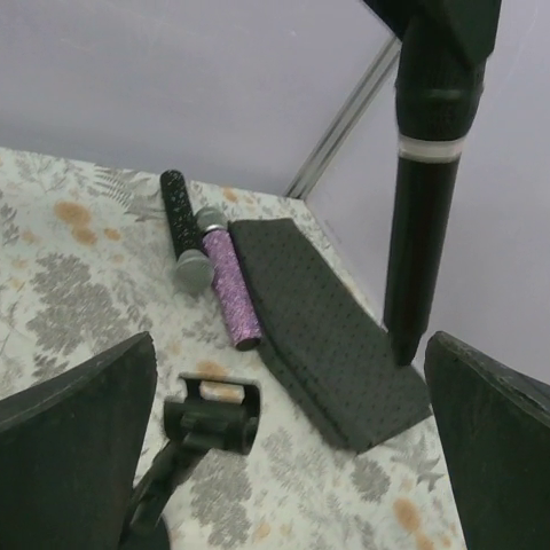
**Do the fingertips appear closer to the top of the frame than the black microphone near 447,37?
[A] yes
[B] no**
B

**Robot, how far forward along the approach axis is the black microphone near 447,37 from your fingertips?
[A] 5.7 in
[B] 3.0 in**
A

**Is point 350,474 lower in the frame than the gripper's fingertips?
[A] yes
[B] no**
A

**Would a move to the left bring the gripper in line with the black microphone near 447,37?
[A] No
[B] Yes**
A

